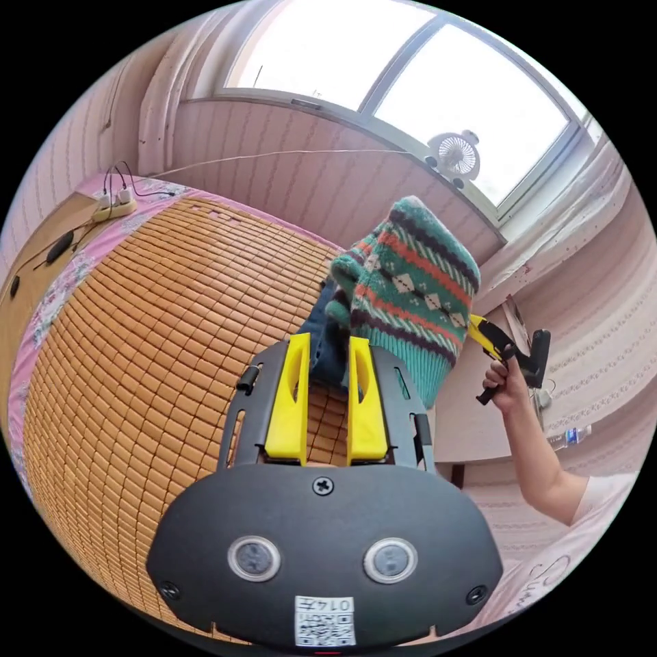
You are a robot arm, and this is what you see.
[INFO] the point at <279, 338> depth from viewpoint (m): 0.477
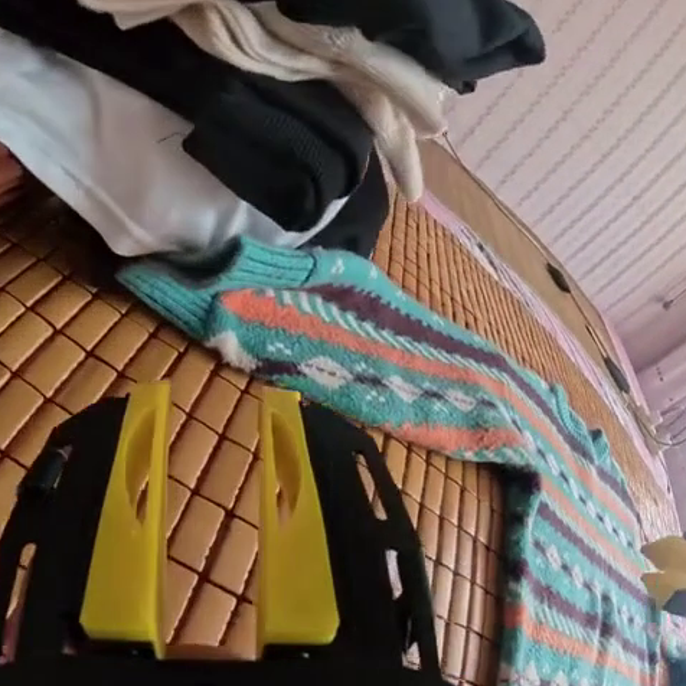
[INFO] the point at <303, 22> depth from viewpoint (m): 0.162
